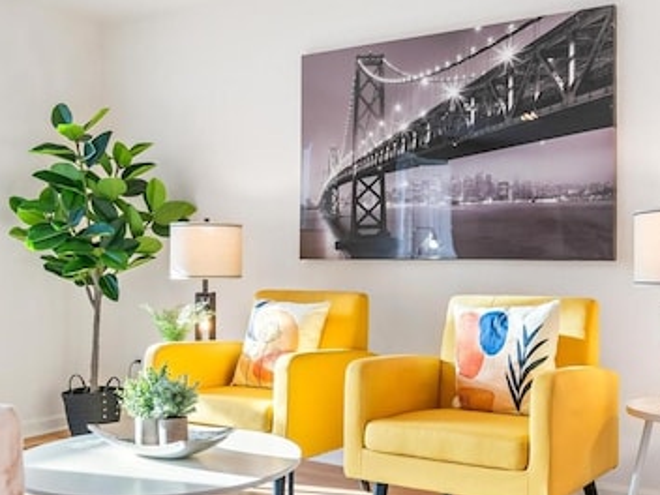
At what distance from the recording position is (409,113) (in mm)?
3960

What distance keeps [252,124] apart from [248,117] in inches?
1.9

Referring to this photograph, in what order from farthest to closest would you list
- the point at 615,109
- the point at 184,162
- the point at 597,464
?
the point at 184,162 → the point at 615,109 → the point at 597,464

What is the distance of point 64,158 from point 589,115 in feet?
8.86

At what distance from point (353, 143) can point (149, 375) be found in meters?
2.01

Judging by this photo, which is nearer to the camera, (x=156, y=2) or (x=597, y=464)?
(x=597, y=464)

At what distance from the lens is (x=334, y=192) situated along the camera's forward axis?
13.7 feet

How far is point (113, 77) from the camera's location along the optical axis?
16.9ft

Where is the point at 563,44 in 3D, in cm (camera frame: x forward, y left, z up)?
(353, -96, 84)

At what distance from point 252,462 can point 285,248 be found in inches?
83.8

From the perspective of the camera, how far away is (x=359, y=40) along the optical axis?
416cm

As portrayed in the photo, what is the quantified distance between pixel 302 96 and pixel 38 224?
4.97 feet

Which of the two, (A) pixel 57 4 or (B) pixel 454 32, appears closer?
(B) pixel 454 32

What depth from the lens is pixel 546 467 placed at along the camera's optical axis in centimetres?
248

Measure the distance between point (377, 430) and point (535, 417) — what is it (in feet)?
1.81

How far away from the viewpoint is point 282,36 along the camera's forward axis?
443 centimetres

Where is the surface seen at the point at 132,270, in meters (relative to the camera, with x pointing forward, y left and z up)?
(5.06, 1.16, -0.14)

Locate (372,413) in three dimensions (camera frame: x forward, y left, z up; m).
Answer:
(2.89, -0.14, -0.56)

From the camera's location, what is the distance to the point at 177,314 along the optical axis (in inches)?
171

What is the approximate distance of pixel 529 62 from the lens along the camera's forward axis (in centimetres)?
361

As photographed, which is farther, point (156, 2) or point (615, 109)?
point (156, 2)

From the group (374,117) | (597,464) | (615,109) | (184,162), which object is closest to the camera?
(597,464)

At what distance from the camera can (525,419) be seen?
2.85 metres
